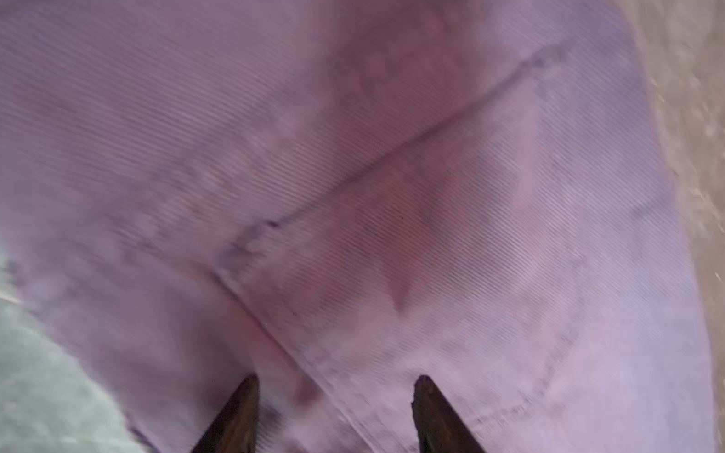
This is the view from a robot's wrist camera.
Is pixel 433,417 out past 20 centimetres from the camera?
No.
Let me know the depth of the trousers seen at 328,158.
About 10.8 centimetres.
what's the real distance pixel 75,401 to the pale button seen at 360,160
I don't see the pale button anywhere in the frame.
